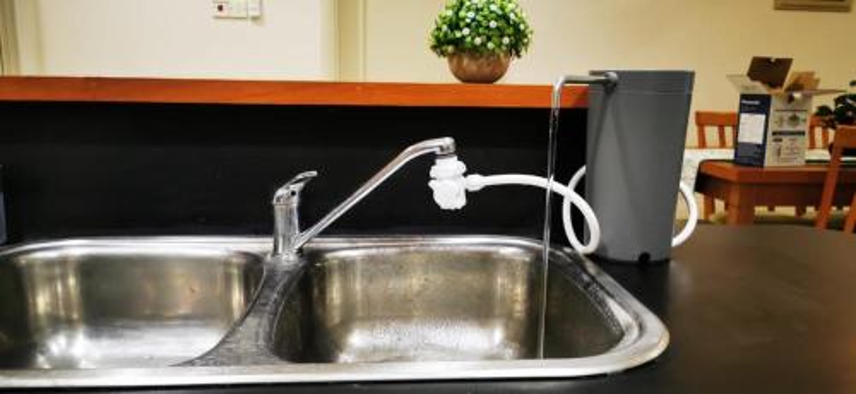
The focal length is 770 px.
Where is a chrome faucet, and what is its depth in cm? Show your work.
Position in the image: (297, 184)
Endpoints: (274, 230), (452, 139)
Apparent span = √((452 − 274)² + (230 − 139)²) = 200 px
Actual span ≈ 26.6 cm
Distance = focal length × actual span ÷ apparent span = 770 × 26.6 ÷ 200 = 102.4 cm
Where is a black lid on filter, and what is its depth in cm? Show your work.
Position in the image: (651, 81)
Endpoints: (591, 74), (692, 81)
Apparent span = √((692 − 591)² + (81 − 74)²) = 101 px
Actual span ≈ 12.5 cm
Distance = focal length × actual span ÷ apparent span = 770 × 12.5 ÷ 101 = 95.3 cm
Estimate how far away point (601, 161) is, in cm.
99.4
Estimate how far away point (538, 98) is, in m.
1.076
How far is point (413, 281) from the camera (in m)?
1.076
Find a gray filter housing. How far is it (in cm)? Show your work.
Position in the image: (637, 160)
Endpoints: (629, 261), (644, 71)
Apparent span = √((644 − 629)² + (261 − 71)²) = 191 px
Actual span ≈ 24.2 cm
Distance = focal length × actual span ÷ apparent span = 770 × 24.2 ÷ 191 = 97.6 cm
